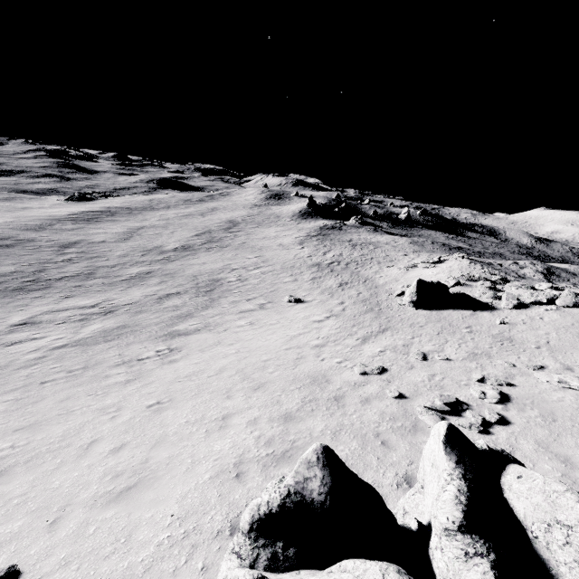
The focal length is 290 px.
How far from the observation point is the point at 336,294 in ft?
89.4

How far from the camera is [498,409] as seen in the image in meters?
9.73

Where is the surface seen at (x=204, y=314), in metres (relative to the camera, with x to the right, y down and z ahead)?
(-6.94, 2.02, 23.50)

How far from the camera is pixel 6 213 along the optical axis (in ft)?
213

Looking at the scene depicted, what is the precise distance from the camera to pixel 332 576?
3.19 m

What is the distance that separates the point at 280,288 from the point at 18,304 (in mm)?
22202

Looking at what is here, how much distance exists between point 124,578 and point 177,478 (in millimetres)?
2293

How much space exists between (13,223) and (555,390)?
71965 mm

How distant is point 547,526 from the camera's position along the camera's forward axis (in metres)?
3.83

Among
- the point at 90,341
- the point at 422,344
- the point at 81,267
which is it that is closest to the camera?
the point at 422,344

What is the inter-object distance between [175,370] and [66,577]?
29.7ft

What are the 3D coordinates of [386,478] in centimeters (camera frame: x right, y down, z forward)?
(240, 465, 713)

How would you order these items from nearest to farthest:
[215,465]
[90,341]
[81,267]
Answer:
[215,465] → [90,341] → [81,267]

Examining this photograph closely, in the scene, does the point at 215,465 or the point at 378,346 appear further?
the point at 378,346

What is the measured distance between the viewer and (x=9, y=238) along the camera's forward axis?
136 feet

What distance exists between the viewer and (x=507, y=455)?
5.80 meters

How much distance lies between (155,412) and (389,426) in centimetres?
832

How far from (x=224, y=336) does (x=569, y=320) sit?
21.1 metres

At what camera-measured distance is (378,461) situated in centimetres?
768

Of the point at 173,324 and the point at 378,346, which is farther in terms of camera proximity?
the point at 173,324

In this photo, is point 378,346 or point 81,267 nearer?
point 378,346

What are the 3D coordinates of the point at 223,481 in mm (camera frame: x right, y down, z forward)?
(-1653, 4846, 7297)

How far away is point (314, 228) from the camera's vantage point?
61625 millimetres
